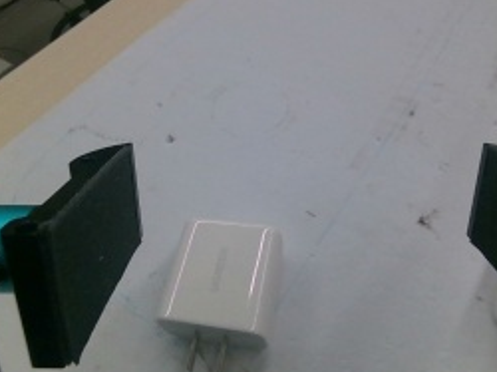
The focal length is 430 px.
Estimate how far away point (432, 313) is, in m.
0.193
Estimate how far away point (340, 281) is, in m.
0.204
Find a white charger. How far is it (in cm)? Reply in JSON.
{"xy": [223, 281], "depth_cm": 18.1}
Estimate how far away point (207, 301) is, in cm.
17.7
